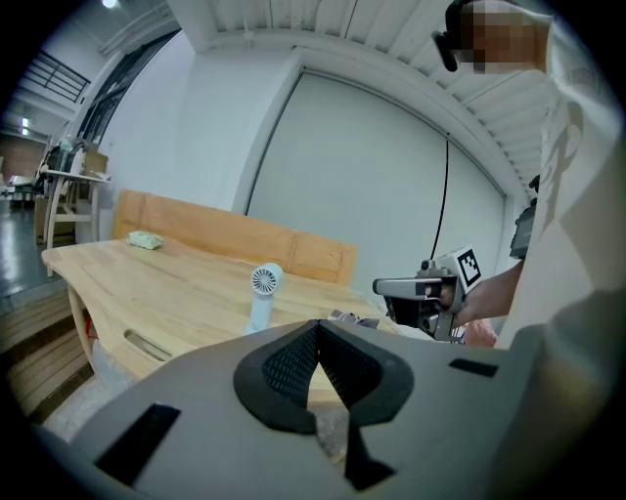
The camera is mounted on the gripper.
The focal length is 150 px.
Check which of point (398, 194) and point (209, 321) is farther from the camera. Point (398, 194) is farther.
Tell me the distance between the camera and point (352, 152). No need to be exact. I'd say 1096 mm.
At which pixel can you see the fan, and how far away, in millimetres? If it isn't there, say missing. (263, 291), 290 mm
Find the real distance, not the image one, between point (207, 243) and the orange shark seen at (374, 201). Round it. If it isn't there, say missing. missing
